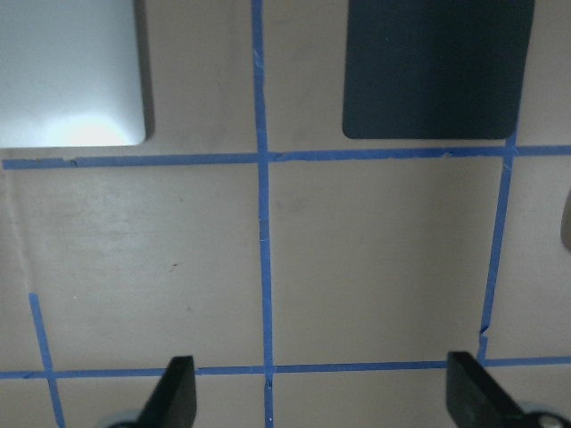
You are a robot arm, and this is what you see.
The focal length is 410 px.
Q1. What's the depth of the surface at (451, 137) in this frame?
[A] 0.393 m [B] 0.674 m [C] 0.229 m
A1. [A] 0.393 m

Q2. Distance of the surface at (162, 356) from the lens?
[A] 0.061 m [B] 0.234 m [C] 0.460 m [D] 0.120 m
A2. [C] 0.460 m

Q3. How far would I have to move to get from the surface at (451, 137) to the surface at (349, 160) in a straight line?
[A] 0.099 m [B] 0.069 m
A3. [A] 0.099 m

Q4. From this vantage point, how far off is the surface at (481, 40)?
[A] 0.084 m [B] 0.225 m [C] 0.137 m [D] 0.367 m
A4. [D] 0.367 m

